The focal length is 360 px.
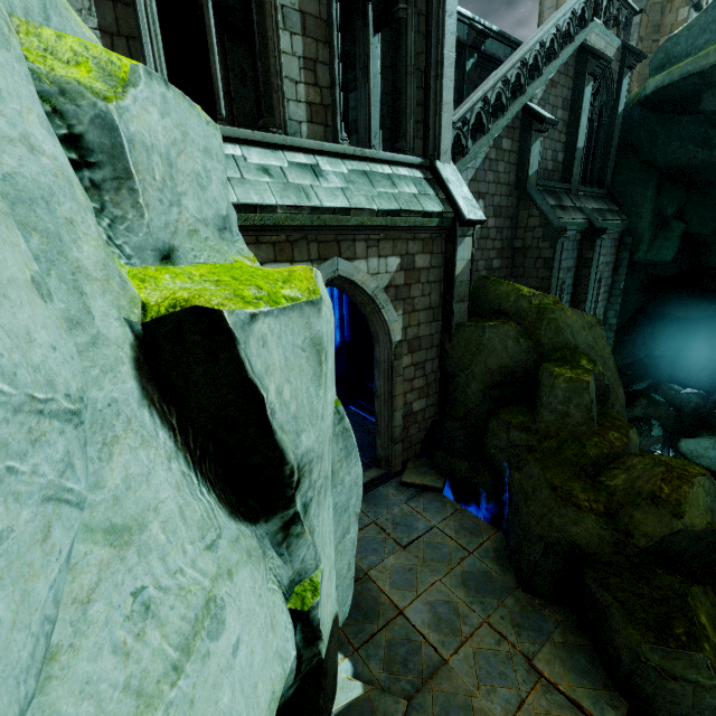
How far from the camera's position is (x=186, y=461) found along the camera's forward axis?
1.61m

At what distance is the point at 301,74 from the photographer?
6426mm

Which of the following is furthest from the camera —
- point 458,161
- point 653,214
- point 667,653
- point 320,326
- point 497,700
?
point 653,214

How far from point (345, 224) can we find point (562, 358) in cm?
545

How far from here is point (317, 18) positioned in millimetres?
6383

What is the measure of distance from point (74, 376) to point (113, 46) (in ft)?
20.3

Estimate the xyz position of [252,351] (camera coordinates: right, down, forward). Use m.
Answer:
(-0.48, -0.03, 1.61)

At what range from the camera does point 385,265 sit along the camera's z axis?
7656 mm

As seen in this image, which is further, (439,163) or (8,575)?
(439,163)

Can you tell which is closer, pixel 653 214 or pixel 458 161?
pixel 458 161

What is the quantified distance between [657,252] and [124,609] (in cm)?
2087

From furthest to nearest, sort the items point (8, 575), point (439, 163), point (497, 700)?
point (439, 163)
point (497, 700)
point (8, 575)

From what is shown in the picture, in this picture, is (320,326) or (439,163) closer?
(320,326)

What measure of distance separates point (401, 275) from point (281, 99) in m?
3.93

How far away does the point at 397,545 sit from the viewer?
7.16 meters

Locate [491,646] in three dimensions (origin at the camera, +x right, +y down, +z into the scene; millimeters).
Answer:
(1990, 4287, 5328)

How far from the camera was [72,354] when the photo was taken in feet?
3.75

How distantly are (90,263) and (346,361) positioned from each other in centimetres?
1132

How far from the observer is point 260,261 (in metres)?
5.98

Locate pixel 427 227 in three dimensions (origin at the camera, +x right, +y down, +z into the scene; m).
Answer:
(1.56, -2.91, 7.99)

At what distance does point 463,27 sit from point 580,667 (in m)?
17.1

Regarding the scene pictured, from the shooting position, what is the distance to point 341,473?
438 cm

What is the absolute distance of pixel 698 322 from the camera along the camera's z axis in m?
20.8
